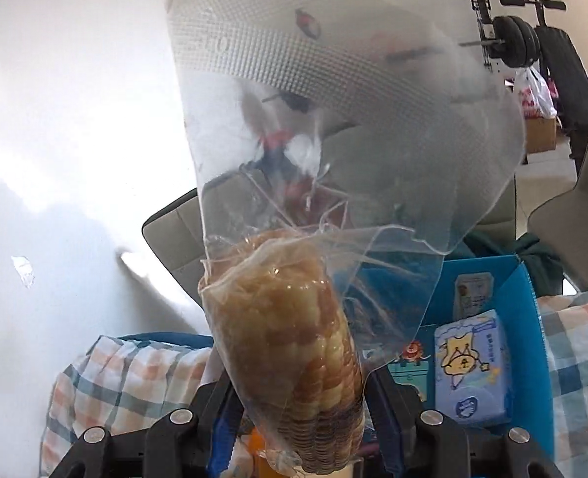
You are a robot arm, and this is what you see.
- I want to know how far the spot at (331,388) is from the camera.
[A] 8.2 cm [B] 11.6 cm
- [A] 8.2 cm
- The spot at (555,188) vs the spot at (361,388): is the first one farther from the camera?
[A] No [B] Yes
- [B] Yes
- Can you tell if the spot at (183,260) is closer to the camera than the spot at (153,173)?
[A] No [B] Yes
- [B] Yes
